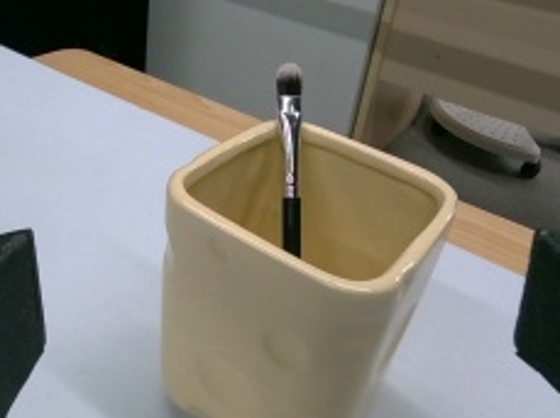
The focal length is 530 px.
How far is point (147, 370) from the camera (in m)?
0.244
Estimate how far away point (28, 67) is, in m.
0.512
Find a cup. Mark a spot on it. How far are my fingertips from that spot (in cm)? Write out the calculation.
Where the fingertips would meet: pixel (276, 248), depth: about 11.2 cm
Cup: pixel (304, 316), depth: about 15.0 cm
Ahead = object depth - fingertip depth = 15.0 - 11.2 = 3.8 cm
Right of the fingertips: about 1.1 cm
Down from the fingertips: about 2.1 cm
Straight-line distance = sqrt(ahead^2 + right^2 + down^2) = sqrt(3.8^2 + 1.1^2 + 2.1^2) = 4.5 cm
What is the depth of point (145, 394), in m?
0.233
